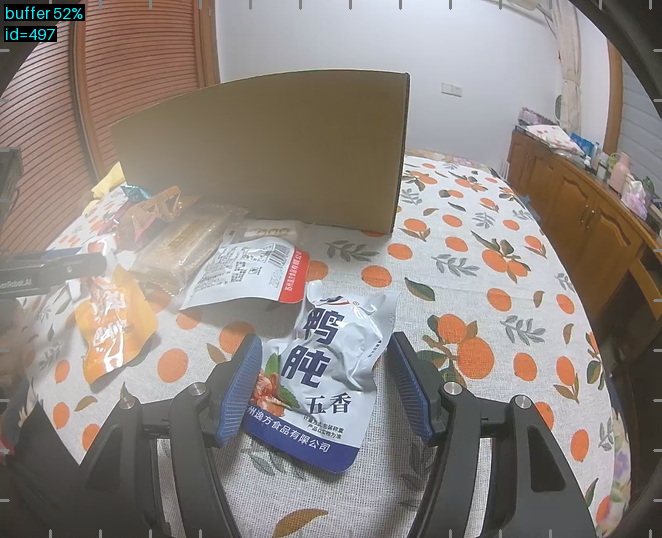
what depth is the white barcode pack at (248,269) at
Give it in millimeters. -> 143 mm
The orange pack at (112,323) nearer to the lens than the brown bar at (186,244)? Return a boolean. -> true
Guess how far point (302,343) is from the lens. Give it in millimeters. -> 110 mm
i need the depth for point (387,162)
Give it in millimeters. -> 155 mm
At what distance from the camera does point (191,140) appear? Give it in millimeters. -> 172 mm
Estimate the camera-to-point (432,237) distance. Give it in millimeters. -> 197 mm
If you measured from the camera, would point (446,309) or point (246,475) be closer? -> point (246,475)
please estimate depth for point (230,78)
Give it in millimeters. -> 1646 mm
